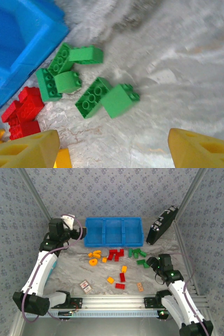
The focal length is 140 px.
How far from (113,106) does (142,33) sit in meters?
0.116

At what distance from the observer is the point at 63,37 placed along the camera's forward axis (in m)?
0.260

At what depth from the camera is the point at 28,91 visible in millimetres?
282

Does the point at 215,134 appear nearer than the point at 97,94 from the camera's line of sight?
Yes

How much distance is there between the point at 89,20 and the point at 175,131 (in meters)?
0.239

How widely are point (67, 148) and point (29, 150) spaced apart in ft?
0.713

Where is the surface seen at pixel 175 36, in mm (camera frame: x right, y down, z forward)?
(85, -64, 182)

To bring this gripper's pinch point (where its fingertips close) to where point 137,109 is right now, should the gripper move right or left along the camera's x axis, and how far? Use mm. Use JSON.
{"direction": "right", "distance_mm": 36}

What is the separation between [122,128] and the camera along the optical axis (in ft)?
0.686

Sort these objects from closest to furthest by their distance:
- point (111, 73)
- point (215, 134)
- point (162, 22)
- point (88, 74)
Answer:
point (215, 134), point (162, 22), point (111, 73), point (88, 74)

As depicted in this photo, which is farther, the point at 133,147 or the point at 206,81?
the point at 133,147

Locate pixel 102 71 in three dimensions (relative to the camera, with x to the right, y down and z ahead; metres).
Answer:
(-0.016, -0.021, 0.232)

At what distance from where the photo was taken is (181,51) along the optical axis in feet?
0.582

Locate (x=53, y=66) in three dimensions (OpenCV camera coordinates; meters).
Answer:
(-0.115, -0.034, 0.264)

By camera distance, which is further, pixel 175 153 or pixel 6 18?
pixel 6 18

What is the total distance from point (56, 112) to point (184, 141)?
0.255 m

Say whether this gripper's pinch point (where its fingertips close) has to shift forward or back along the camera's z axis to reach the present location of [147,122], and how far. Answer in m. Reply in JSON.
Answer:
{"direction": "forward", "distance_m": 0.099}

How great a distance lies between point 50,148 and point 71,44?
0.744 feet

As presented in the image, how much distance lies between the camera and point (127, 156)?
203mm

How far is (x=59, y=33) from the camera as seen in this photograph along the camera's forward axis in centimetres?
24.3

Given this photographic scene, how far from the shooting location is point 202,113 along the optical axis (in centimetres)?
16.3

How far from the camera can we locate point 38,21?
1.056 feet

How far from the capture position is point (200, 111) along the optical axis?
0.164 m

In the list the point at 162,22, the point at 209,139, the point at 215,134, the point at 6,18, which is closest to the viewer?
the point at 209,139

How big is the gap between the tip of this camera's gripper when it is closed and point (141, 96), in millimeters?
114

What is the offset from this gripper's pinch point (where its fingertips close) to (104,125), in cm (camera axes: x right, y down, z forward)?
(-1.5, 3.2, 13.1)

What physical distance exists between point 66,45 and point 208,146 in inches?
9.42
